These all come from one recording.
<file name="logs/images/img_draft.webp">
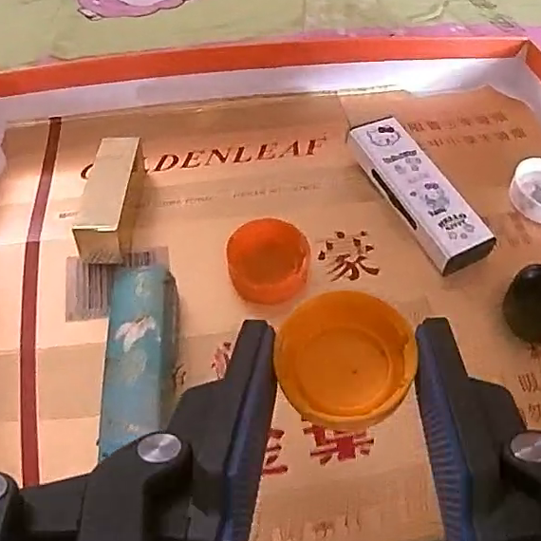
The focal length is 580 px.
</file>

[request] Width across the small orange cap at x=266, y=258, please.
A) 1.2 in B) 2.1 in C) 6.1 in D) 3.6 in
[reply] A)
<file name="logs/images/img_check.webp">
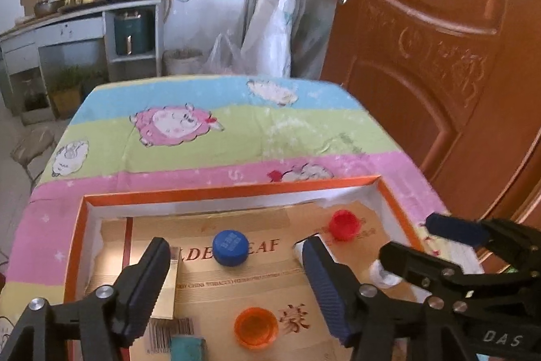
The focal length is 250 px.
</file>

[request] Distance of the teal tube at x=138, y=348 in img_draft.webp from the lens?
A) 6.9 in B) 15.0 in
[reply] A)
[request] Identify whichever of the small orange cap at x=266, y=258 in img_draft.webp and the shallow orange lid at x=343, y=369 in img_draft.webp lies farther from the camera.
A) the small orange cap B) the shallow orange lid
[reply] A)
